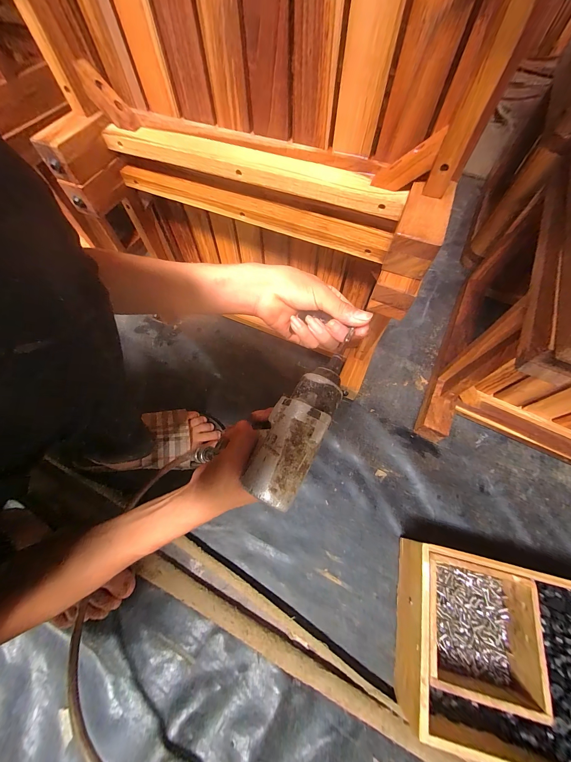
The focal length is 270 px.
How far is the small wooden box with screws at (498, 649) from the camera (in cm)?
35.6
